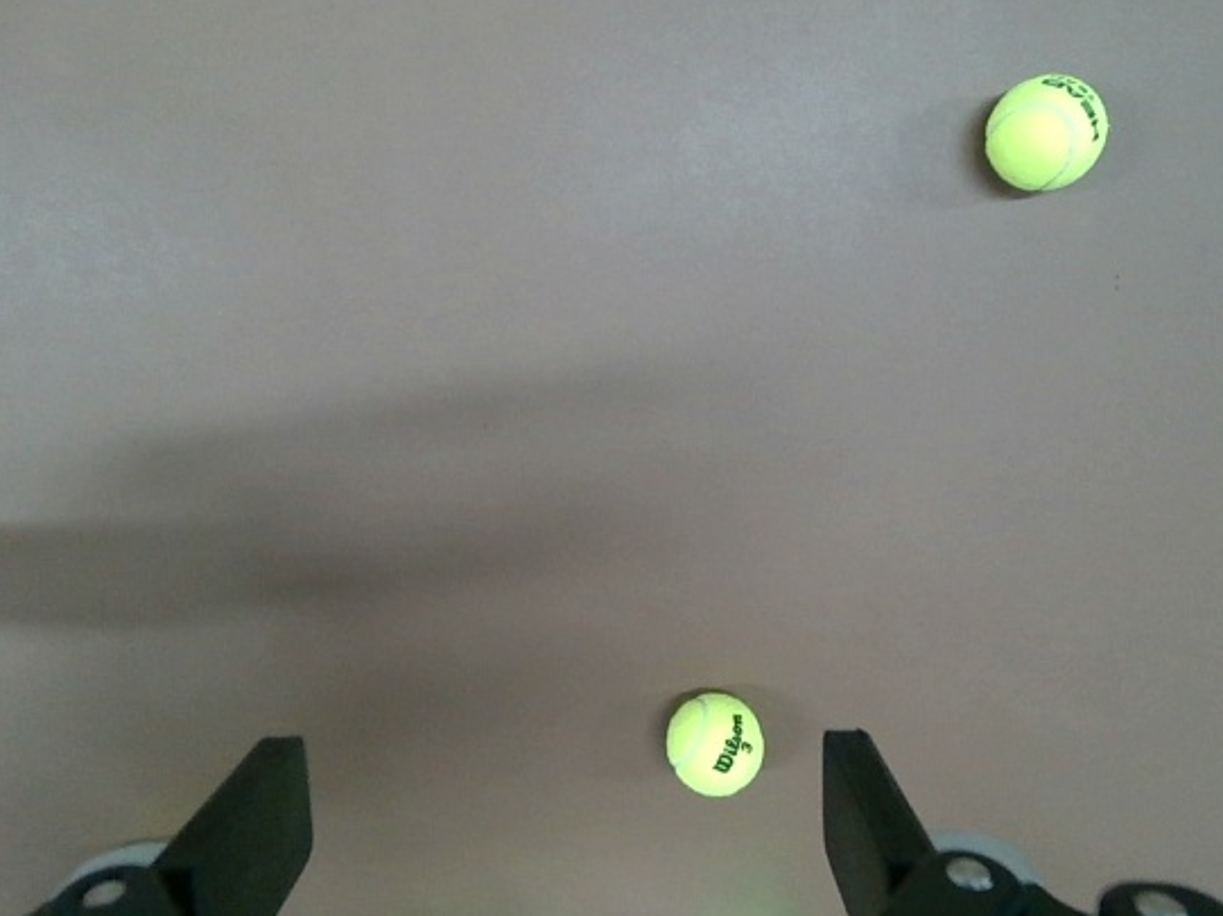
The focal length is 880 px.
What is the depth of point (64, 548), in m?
0.641
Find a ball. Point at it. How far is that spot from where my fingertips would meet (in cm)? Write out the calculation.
Where the fingertips would meet: pixel (567, 745), depth ≈ 16.4 cm
Ball: pixel (1050, 123), depth ≈ 50.2 cm
Ahead = object depth − fingertip depth = 50.2 − 16.4 = 33.8 cm
Right of the fingertips ≈ 25.7 cm
Down from the fingertips ≈ -23.5 cm
Total distance = √(ahead² + right² + down²) = √(33.8² + 25.7² + (-23.5)²) = 48.5 cm
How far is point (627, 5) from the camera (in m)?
0.549
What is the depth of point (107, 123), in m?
0.576
